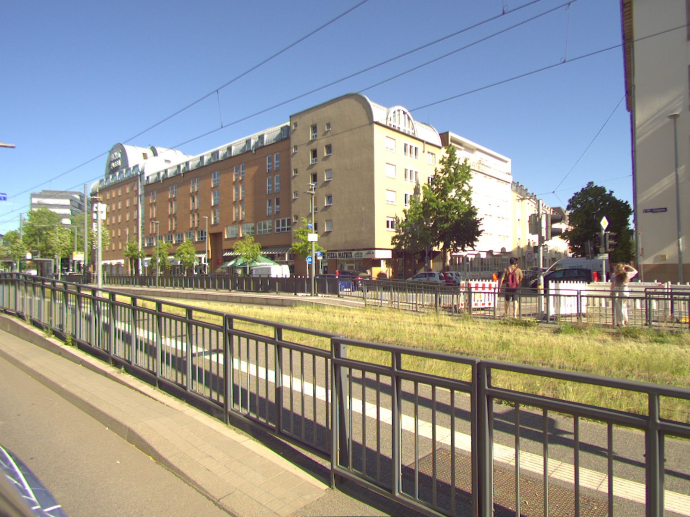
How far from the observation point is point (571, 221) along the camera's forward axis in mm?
52392

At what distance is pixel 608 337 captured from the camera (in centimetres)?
906

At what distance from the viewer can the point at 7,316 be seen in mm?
10214

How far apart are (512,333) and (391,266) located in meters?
37.5

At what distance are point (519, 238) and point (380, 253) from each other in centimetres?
3788

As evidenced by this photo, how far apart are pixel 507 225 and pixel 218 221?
45.2m

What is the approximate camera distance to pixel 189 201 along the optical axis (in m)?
70.5

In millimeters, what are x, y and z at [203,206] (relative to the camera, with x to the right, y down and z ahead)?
(-21846, -7787, 67285)

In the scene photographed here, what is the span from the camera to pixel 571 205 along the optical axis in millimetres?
53218

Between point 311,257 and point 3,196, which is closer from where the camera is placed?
point 3,196

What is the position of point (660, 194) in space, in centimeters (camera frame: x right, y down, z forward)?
(1495, -294, 1994)

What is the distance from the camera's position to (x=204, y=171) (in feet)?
221

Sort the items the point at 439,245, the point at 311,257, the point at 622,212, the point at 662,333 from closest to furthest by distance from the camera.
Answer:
1. the point at 662,333
2. the point at 311,257
3. the point at 439,245
4. the point at 622,212

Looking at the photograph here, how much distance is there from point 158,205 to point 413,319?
7599cm

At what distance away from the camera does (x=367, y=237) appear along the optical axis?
43264 millimetres

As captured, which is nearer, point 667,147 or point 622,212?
point 667,147

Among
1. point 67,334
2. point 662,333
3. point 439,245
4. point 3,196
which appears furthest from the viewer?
point 439,245

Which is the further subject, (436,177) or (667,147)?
(436,177)

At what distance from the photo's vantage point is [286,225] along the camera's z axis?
53508 millimetres

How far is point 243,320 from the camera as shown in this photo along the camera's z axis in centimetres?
1316

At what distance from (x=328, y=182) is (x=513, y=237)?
37276 mm

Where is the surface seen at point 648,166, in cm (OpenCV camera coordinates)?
(1465, -432, 2028)

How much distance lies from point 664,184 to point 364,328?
18080 mm
